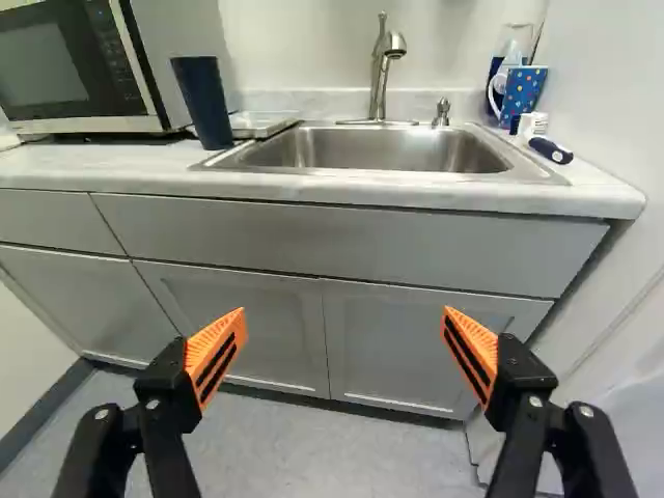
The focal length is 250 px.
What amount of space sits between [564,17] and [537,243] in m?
0.579

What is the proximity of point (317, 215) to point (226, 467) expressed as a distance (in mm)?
853

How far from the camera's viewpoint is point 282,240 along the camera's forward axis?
0.458 meters

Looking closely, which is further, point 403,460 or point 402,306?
point 403,460

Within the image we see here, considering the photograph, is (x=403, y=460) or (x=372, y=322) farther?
(x=403, y=460)

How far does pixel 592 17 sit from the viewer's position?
17.08 inches

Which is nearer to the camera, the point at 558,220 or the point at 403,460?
the point at 558,220

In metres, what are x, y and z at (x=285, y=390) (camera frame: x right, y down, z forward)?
(-0.189, 0.448, 0.836)

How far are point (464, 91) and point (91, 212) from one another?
1.023 meters

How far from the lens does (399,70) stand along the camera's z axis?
77.1cm

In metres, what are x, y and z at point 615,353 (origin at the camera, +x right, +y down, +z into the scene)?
(0.414, 0.142, 0.358)

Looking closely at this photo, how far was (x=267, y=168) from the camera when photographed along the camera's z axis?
1.430 feet

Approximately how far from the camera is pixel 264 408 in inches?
34.52

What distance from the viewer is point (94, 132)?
0.594 metres

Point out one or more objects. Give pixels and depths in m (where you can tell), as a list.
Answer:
- tray (265, 122)
- worktop (104, 165): 0.474 m

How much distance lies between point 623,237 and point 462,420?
0.730 meters

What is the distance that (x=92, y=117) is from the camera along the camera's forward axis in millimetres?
570

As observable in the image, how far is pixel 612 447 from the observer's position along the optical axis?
83mm
